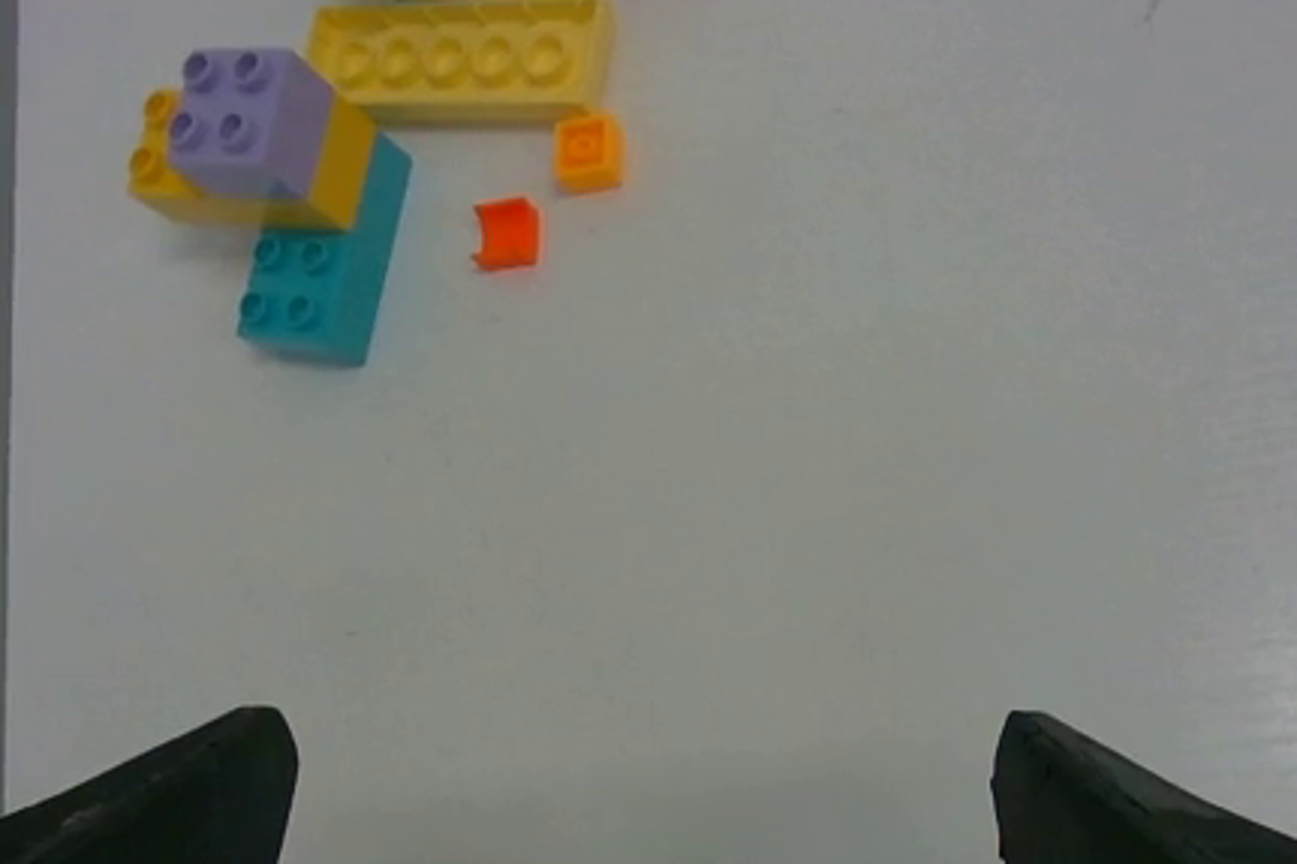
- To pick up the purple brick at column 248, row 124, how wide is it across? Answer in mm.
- 38 mm
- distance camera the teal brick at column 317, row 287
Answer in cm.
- 32.1 cm
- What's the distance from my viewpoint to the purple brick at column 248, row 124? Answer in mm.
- 284 mm
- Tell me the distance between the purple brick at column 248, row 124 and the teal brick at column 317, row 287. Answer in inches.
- 1.9 in
